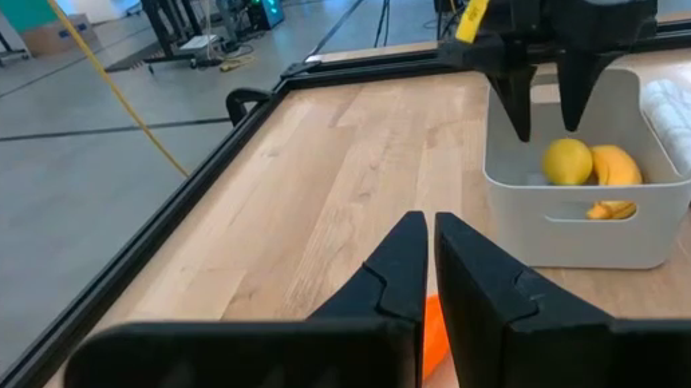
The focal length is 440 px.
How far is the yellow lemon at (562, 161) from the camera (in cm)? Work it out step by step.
Physical size ≈ 4.1 cm
Endpoints: (543, 161), (592, 161)
Size in the image = 592 − 543 = 49 px
Depth = focal length × physical size / size in the image = 440 × 4.1 / 49 = 36.8 cm
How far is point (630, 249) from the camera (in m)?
0.298
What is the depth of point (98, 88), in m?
4.052
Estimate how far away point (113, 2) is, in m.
5.215
